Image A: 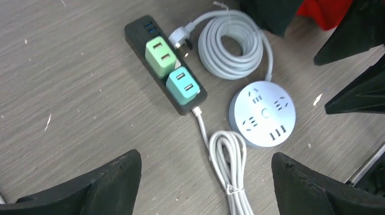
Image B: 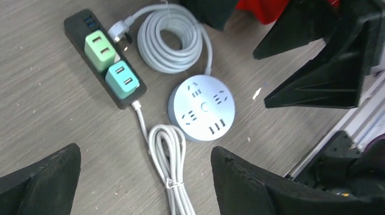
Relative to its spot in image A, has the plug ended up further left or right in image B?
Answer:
left
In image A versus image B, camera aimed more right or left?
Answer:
left
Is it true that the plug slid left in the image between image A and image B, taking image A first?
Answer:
yes
